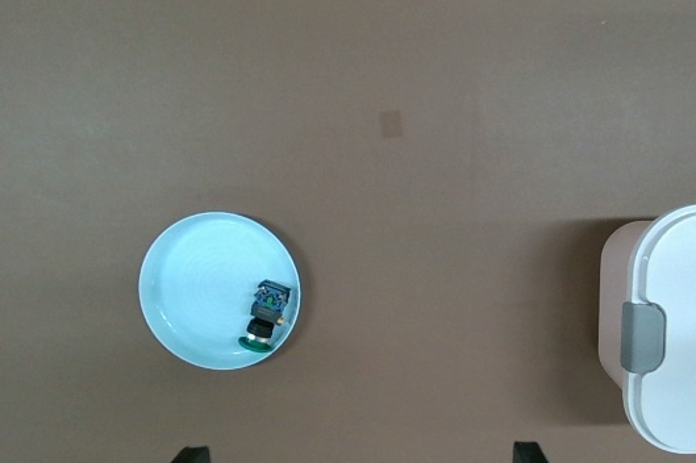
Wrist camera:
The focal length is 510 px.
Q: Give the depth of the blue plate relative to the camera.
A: 23.4 inches
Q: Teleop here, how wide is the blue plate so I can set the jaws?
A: 7.3 inches
